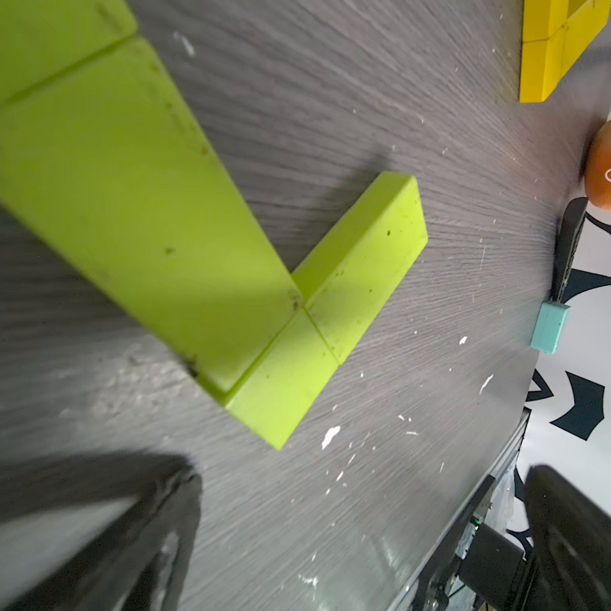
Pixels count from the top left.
the light blue block approach depth from the jaw tips = 0.333 metres
sideways alignment to the light blue block = right by 0.264 metres
